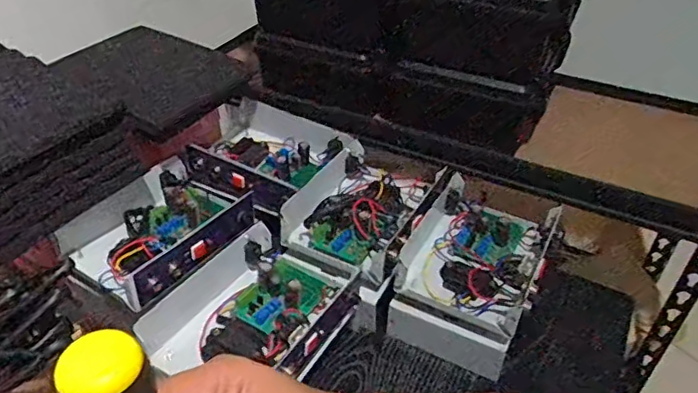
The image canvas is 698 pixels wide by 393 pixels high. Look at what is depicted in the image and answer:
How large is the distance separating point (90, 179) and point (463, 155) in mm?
513

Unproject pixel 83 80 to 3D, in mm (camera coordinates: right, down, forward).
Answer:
(-326, -143, 680)

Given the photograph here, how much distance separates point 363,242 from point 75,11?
29.21 inches

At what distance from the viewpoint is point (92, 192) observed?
0.650m

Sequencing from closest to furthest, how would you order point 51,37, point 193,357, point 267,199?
point 193,357
point 267,199
point 51,37

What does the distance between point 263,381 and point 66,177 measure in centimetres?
45.2

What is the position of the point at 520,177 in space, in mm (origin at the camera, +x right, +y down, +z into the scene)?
(251, -27, 810)

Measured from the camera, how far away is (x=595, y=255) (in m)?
1.093

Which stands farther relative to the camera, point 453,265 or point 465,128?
point 465,128

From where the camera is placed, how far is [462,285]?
2.119ft

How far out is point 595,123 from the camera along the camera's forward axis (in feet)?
3.684

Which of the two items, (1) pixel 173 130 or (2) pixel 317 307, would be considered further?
(1) pixel 173 130

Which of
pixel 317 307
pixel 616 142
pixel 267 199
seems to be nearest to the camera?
pixel 317 307

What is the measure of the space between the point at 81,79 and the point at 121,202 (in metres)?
0.165

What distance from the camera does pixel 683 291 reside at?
79.9 centimetres

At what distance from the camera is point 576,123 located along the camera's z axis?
1.160m

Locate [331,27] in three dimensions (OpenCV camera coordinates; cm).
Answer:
(-2.7, -26.4, 86.6)

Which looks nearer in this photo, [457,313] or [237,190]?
[457,313]

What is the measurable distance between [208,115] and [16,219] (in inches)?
12.47

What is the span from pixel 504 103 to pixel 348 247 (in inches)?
12.79

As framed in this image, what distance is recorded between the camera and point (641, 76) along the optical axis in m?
0.891

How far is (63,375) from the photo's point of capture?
16.9cm

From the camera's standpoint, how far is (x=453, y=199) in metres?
0.744
